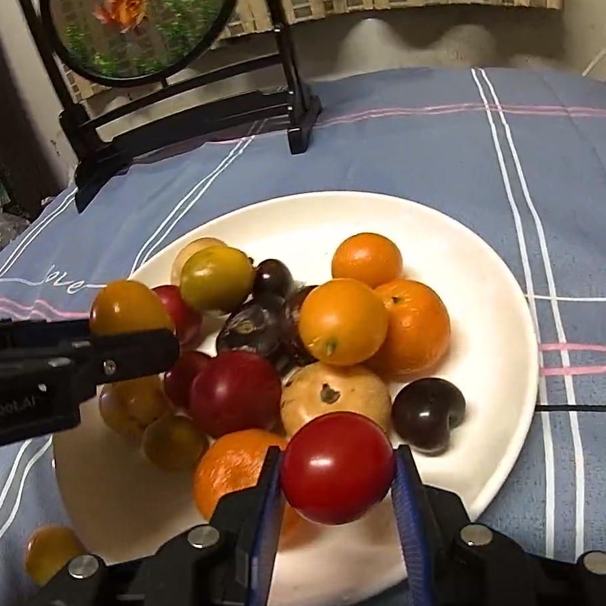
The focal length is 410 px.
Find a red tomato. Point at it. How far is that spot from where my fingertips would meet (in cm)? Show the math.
Where the fingertips would meet: pixel (345, 469), depth ≈ 12.9 cm
Red tomato: pixel (337, 466), depth ≈ 10.3 cm
Ahead = object depth − fingertip depth = 10.3 − 12.9 = -2.6 cm
Right of the fingertips ≈ -0.2 cm
Down from the fingertips ≈ -0.8 cm
Total distance = √(ahead² + right² + down²) = √((-2.6)² + (-0.2)² + (-0.8)²) = 2.7 cm
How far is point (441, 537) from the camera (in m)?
0.078
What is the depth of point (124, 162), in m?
0.541
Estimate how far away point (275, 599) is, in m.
0.123
